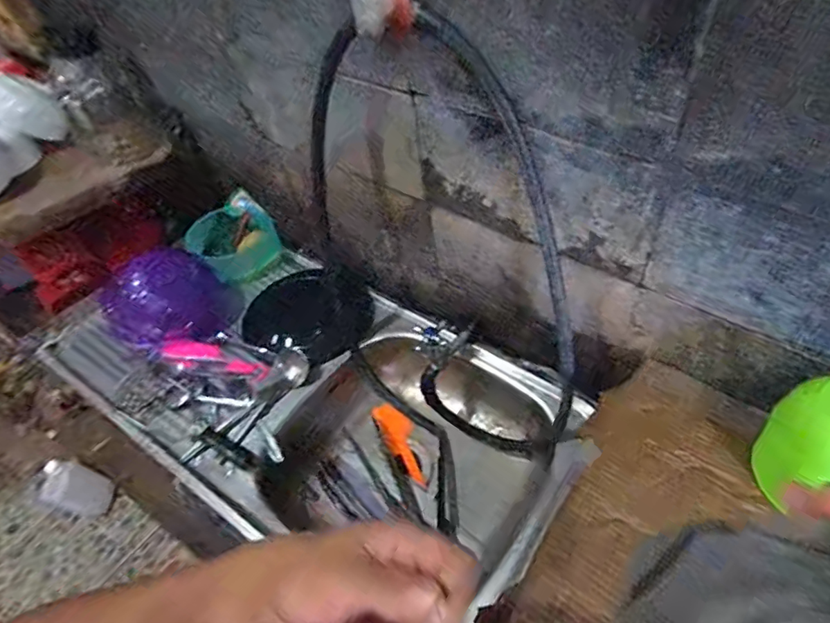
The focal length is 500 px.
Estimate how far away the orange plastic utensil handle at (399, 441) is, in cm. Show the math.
Opposite edges: (387, 403), (424, 488)
True size ~ 15.1 cm
Size in pixels = sqrt((424 - 387)**2 + (488 - 403)**2) = 93 px
Depth = focal length * true size / size in pixels = 500 * 15.1 / 93 = 81.2 cm
